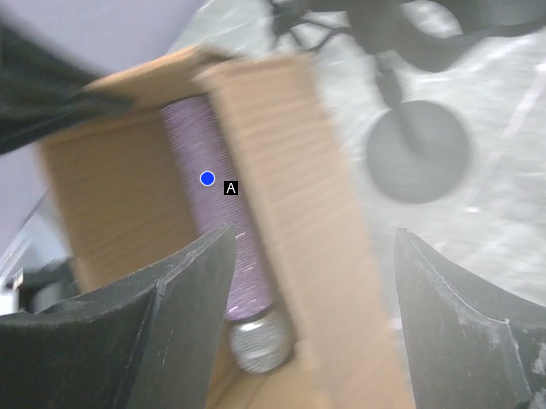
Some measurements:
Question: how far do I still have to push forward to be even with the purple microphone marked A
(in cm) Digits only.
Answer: 12.3

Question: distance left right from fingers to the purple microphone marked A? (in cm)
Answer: 8.8 to the left

